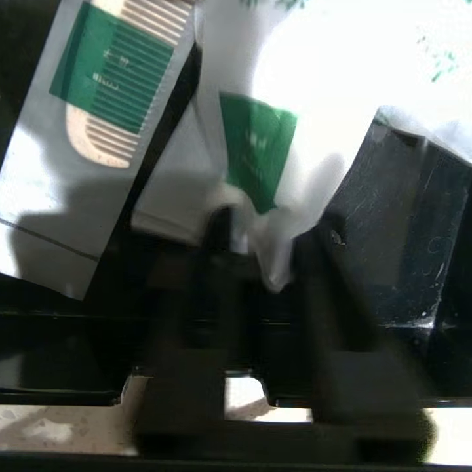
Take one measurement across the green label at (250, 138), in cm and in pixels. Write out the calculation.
Physical size: about 2.6 cm
Opposite edges: (238, 187), (260, 102)
Size in the image = sqrt((260 - 238)^2 + (187 - 102)^2) = 88 px
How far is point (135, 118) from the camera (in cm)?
13.5
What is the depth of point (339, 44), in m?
0.108
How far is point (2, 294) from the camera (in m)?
0.152
